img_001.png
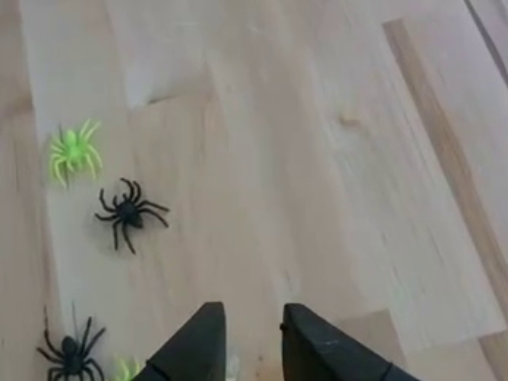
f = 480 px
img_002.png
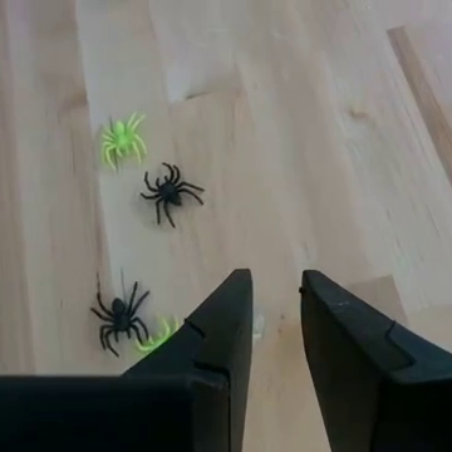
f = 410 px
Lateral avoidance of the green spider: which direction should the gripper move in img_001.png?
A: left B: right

B: right

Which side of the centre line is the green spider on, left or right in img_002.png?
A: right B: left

B: left

